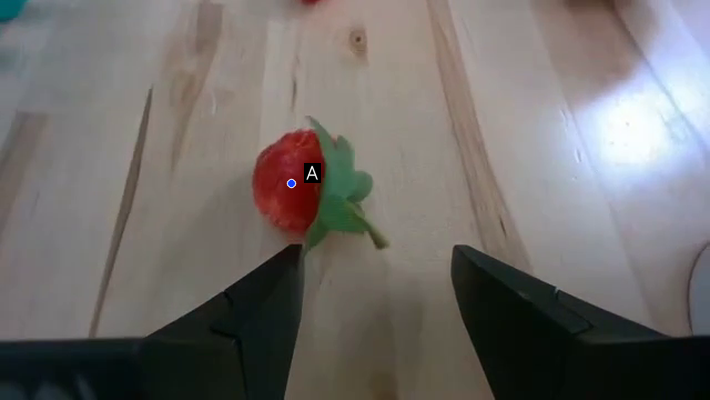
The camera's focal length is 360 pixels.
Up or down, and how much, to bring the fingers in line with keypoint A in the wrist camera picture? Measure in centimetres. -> Up by 2.1 centimeters.
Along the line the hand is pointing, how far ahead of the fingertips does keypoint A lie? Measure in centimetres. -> 0.9 centimeters.
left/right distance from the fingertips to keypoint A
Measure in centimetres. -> Left by 3.0 centimeters.
